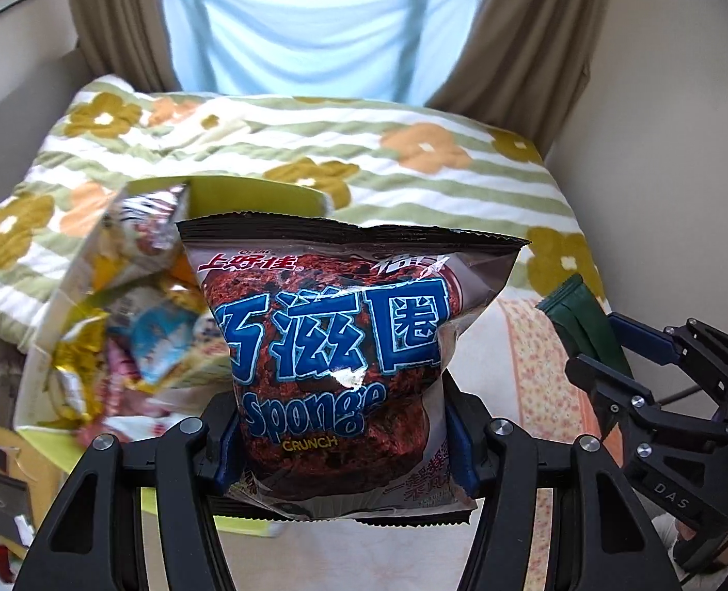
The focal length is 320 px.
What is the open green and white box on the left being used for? Holding packaged snacks
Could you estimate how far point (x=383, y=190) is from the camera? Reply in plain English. Depth: 30.2 in.
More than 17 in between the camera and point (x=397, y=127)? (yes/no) Yes
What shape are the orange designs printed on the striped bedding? Flower shapes
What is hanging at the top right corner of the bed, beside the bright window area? A brown curtain
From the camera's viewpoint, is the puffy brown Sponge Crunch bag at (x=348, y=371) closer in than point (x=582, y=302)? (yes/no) Yes
